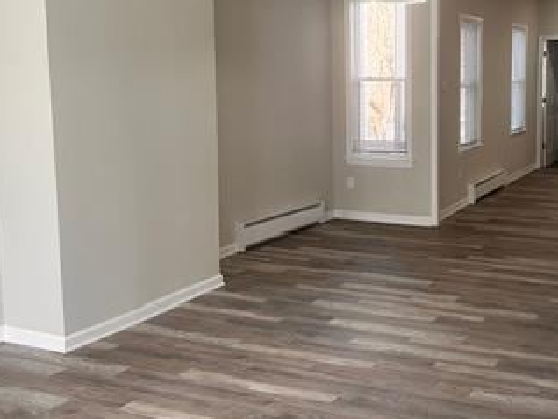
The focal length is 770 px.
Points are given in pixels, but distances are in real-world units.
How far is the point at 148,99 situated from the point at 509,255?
3013 millimetres

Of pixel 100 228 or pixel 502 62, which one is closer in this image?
pixel 100 228

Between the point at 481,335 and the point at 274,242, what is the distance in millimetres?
2674

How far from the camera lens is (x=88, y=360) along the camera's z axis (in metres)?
4.09

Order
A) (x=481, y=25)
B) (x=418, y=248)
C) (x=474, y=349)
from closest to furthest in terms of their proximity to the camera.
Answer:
(x=474, y=349) < (x=418, y=248) < (x=481, y=25)

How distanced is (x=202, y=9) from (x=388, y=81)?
273cm

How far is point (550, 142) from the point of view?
10.8 m

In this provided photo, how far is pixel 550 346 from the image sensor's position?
12.8 ft

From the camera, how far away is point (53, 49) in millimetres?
3936

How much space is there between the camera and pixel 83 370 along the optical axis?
156 inches

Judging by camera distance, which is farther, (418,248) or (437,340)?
(418,248)

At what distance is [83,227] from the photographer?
4226 millimetres

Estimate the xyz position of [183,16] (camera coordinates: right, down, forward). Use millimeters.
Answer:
(-573, -1176, 4724)

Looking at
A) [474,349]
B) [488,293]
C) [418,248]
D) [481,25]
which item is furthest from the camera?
[481,25]

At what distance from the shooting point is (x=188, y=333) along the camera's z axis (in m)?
4.40

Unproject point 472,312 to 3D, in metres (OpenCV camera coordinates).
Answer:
(1.16, 0.62, 4.51)

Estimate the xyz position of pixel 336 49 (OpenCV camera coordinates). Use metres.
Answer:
(0.55, -1.53, 7.27)

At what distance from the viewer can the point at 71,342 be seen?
4.22m

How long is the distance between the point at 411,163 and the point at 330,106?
0.98 meters

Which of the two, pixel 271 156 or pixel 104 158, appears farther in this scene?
pixel 271 156

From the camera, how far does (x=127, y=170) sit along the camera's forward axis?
14.6 feet

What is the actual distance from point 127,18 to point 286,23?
8.21 ft

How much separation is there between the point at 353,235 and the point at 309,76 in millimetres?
1524
